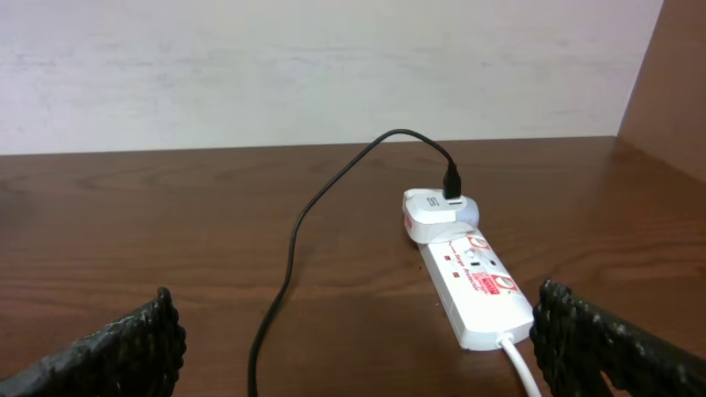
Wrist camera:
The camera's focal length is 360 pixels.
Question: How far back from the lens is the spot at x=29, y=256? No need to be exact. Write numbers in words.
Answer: Thirty-seven centimetres

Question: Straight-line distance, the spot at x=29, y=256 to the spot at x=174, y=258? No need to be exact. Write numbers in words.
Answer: Sixteen centimetres

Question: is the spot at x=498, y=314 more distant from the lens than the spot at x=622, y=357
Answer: Yes

